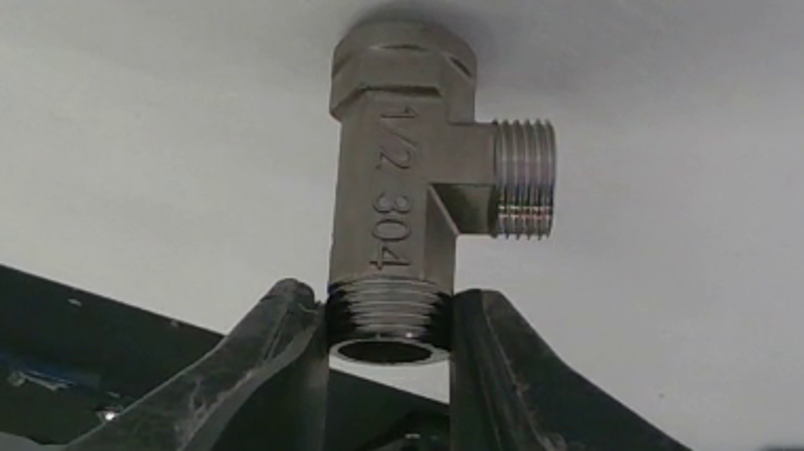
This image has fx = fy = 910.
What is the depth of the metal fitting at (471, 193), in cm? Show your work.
True span: about 3.2 cm
Edge pixels: (338, 191), (551, 195)
Apparent span = sqrt((551 - 338)^2 + (195 - 191)^2) = 213 px
Depth = focal length * true span / apparent span = 910 * 3.2 / 213 = 13.7 cm
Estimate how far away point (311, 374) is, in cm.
9.6
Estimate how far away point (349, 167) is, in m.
0.14
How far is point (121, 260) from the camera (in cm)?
23.6
